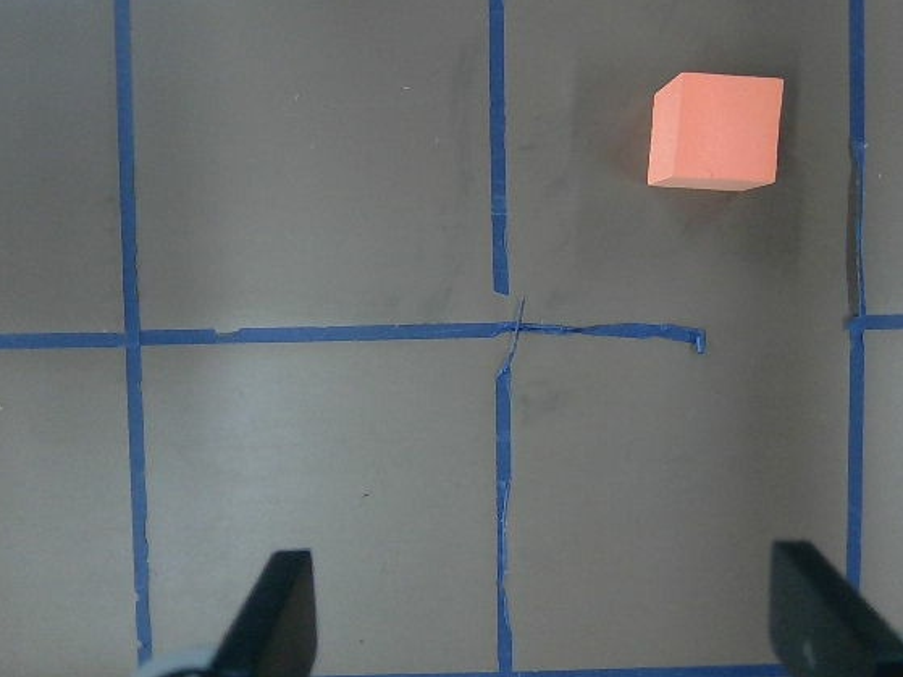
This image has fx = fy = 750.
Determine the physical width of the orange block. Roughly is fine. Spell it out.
eight centimetres
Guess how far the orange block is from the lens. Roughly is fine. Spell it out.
forty-three centimetres
